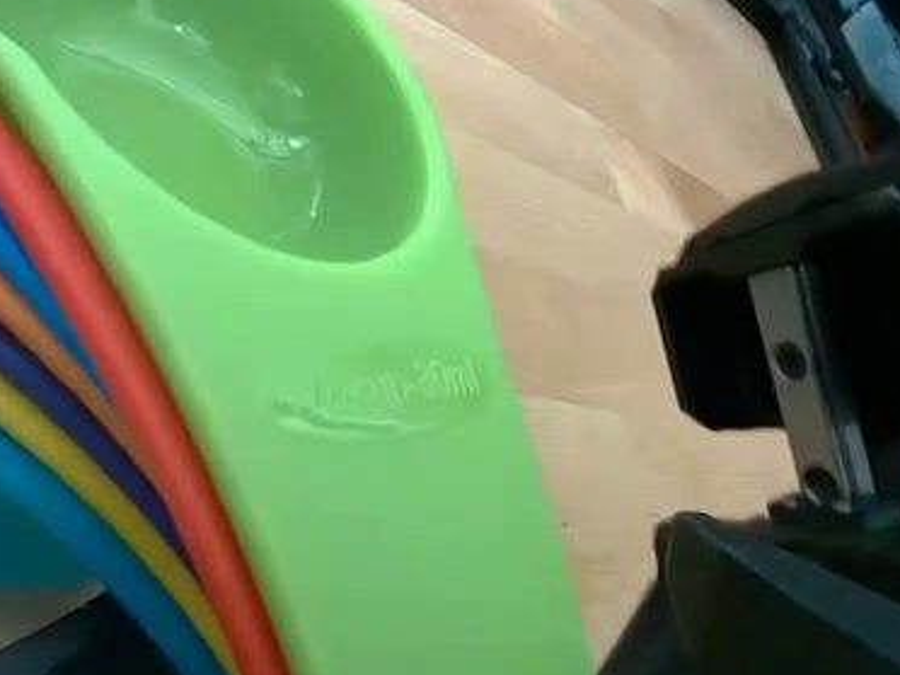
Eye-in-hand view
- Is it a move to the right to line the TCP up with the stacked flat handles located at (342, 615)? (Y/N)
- N
